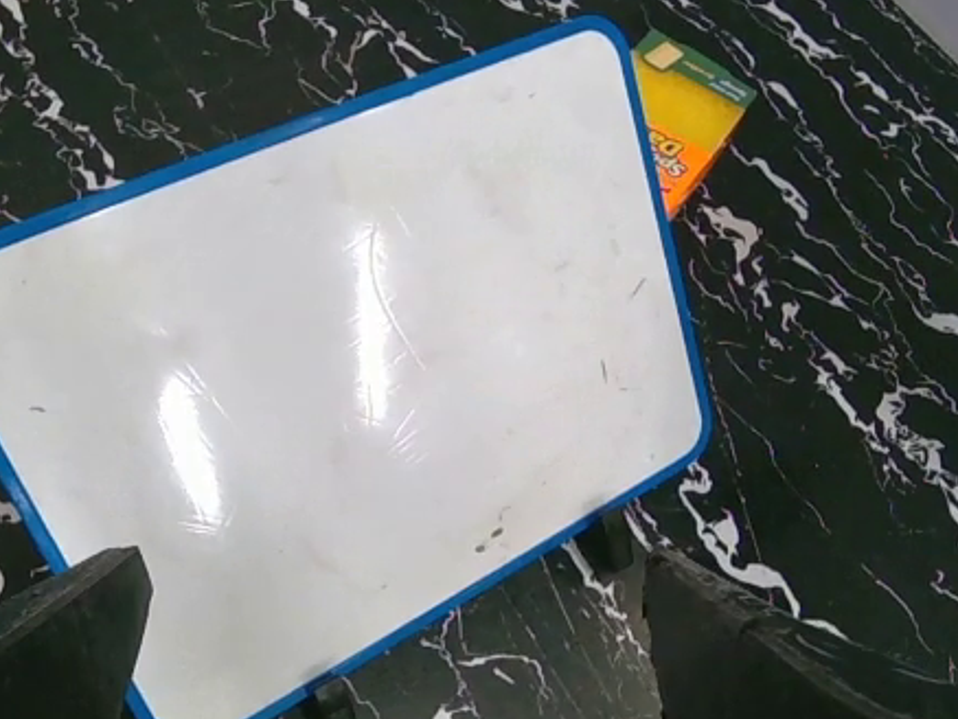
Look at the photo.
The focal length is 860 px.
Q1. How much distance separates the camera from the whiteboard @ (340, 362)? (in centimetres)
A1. 33.3 centimetres

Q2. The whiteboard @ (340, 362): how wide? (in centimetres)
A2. 20.9 centimetres

